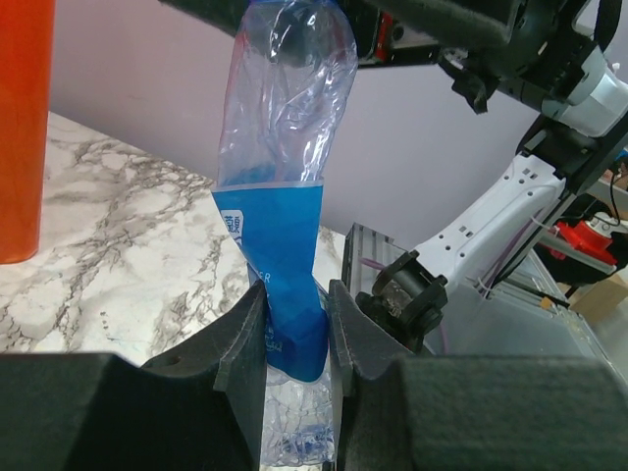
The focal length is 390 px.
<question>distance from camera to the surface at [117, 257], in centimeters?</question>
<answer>about 49.1 centimeters</answer>
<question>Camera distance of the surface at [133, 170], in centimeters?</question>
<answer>about 65.7 centimeters</answer>
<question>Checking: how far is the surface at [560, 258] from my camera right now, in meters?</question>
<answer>about 1.316 meters</answer>
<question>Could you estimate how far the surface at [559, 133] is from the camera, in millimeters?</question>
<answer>about 453 millimeters</answer>
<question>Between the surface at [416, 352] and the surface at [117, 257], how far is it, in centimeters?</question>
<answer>about 40.8 centimeters</answer>
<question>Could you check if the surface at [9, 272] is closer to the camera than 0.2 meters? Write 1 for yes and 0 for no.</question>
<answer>0</answer>
